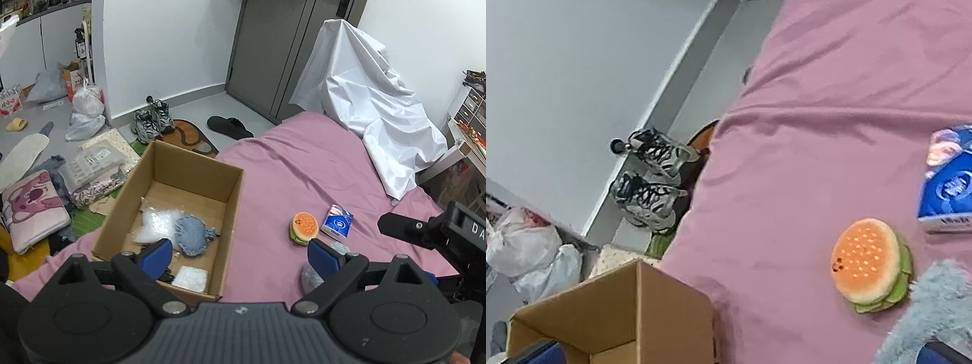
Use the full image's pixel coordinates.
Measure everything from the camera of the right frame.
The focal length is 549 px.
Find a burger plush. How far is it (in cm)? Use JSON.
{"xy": [872, 267], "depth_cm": 32.3}
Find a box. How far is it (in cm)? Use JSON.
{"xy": [644, 316], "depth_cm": 34.1}
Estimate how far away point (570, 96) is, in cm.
137.3
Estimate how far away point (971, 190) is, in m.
0.306
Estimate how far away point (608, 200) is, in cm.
144.9
